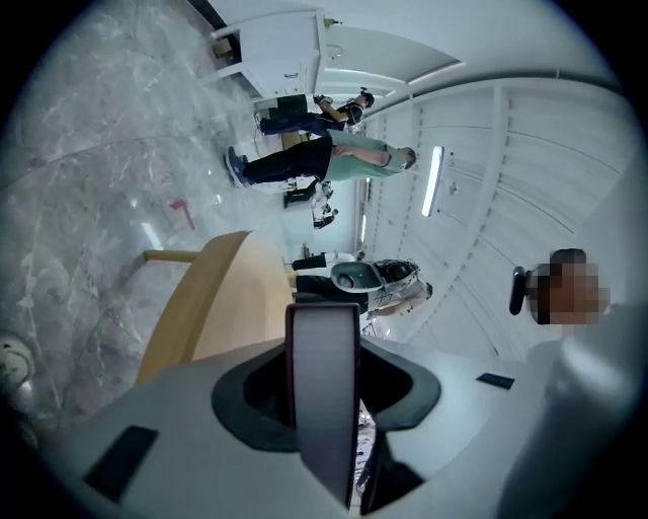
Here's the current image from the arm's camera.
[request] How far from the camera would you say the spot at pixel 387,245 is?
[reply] It's roughly 476.4 cm from the lens.
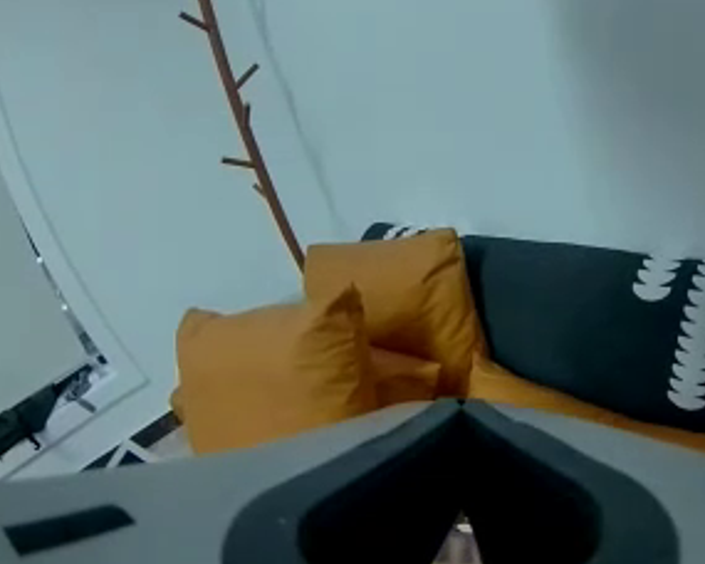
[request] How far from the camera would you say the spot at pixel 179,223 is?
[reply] It's roughly 155.7 cm from the lens.
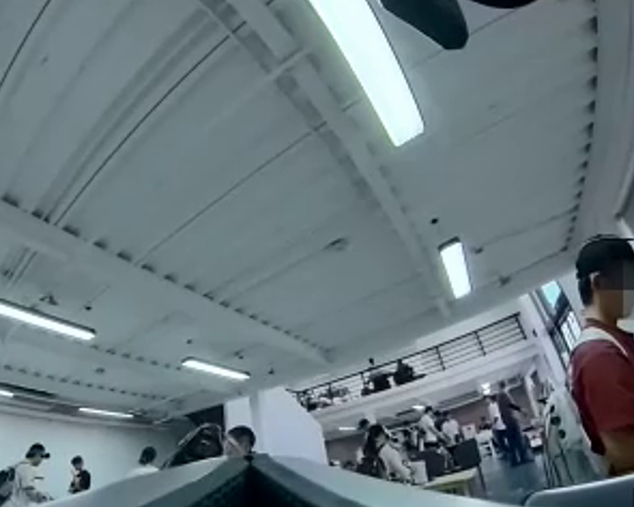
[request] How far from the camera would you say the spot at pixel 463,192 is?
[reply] It's roughly 270.8 cm from the lens.
